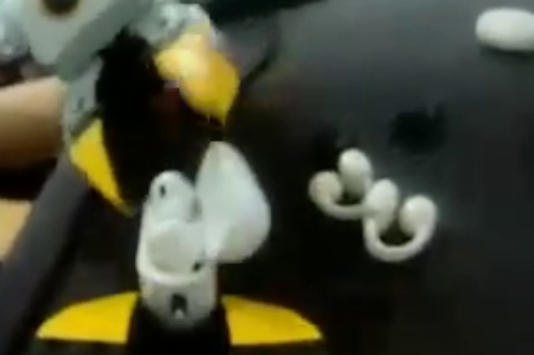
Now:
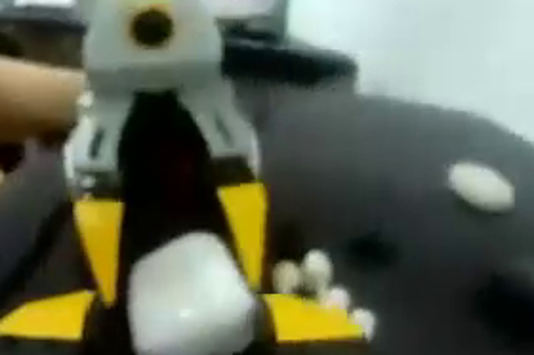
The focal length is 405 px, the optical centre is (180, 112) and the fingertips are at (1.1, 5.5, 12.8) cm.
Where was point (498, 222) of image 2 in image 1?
out of view
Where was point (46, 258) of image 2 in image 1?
[84, 249]
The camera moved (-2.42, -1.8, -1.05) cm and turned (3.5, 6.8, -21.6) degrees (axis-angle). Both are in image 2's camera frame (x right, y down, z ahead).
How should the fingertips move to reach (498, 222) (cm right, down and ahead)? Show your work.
Same point in image 1: out of view, so can't triangulate
Estimated depth ≈ 23.0 cm
Right of the camera ≈ 24.4 cm
Down from the camera ≈ 8.4 cm
Offset = (right, down, depth) − fingertips = (24.4, 8.4, 23.0) − (1.1, 5.5, 12.8) = (23.3, 2.9, 10.2) cm
Between the fingers? no
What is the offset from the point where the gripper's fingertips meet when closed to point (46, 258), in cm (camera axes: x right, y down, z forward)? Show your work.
Same point in image 1: (84, 249)
Lens distortion: large, but it mostly cancels out here
Without the rotation = (84, 249) rotated by (-3.5, -6.8, 21.6) degrees = (-22, 226)
Shift in x = -22 − 46 = -68 px
Pixels from centre = -22 − 180 = -202 px
Depth = (focal length × move right − pixels from centre × move ahead) / shift = (405 × (-2.42) − (-202) × (-1.05)) / (-68) = (-980.1 − 212.1) / (-68) = -1192.2 / (-68) = 17.5 cm
Right of the camera ≈ -6.3 cm
Down from the camera ≈ 6.9 cm
Offset = (right, down, depth) − fingertips = (-6.3, 6.9, 17.5) − (1.1, 5.5, 12.8) = (-7.4, 1.4, 4.7) cm
Between the fingers? no
